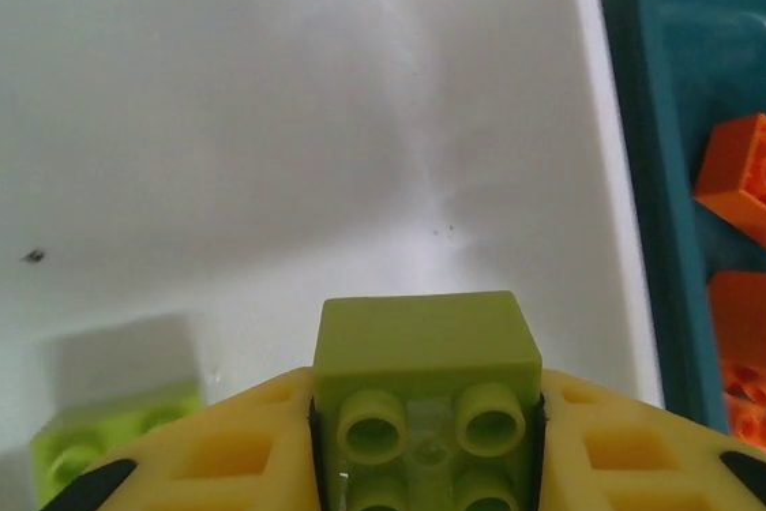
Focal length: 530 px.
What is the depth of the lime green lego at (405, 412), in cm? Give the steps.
Real size ≈ 3.2 cm
Endpoints: (315, 415), (540, 409)
Size in pixels = √((540 − 315)² + (415 − 409)²) = 225 px
Distance = focal length × real size / size in pixels = 530 × 3.2 / 225 = 7.5 cm
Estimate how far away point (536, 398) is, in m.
0.08
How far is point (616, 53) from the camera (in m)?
0.12
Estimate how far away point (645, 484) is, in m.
0.06
